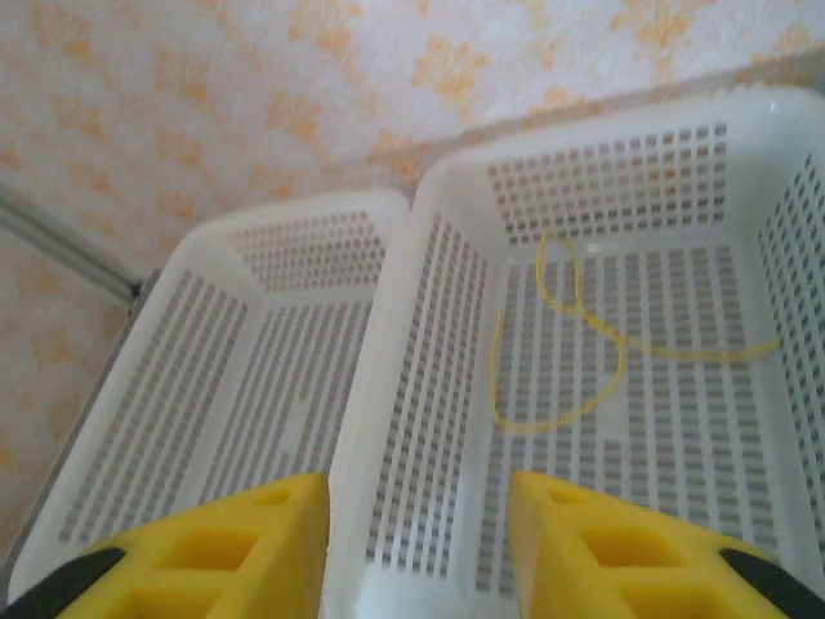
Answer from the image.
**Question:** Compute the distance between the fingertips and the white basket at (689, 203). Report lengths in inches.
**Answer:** 14 inches.

